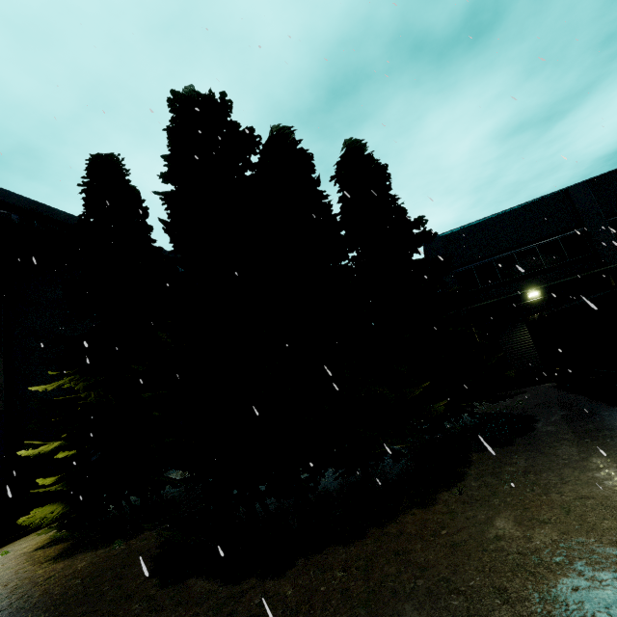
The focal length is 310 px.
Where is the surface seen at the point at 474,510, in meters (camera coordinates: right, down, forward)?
(3.25, 3.94, 6.02)

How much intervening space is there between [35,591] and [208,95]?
616 inches

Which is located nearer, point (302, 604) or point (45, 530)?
point (302, 604)

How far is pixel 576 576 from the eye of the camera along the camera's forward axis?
3.89 meters

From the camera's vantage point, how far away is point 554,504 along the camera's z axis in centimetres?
555

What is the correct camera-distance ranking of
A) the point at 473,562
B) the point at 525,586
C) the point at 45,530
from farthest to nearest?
the point at 45,530 > the point at 473,562 > the point at 525,586

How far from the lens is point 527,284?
17.9 meters

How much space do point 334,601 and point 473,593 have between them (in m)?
1.95

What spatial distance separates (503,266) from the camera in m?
18.6

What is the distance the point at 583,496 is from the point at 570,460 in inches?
74.8

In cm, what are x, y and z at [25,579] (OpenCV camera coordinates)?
(-752, 721, 820)

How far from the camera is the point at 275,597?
4.96m

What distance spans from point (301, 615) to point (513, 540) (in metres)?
3.45

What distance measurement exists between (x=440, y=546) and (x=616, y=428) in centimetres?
682

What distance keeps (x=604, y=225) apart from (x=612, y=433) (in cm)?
1428

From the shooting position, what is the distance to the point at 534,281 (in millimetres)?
17812

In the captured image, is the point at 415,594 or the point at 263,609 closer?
the point at 415,594

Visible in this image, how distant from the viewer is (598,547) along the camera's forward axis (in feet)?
14.1

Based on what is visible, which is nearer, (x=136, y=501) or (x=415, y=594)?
(x=415, y=594)

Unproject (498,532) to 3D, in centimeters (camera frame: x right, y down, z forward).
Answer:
(318, 375, 516)

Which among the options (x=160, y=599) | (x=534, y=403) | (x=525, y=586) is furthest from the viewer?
(x=534, y=403)

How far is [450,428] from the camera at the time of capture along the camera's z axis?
9461 millimetres

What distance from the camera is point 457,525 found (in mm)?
5656
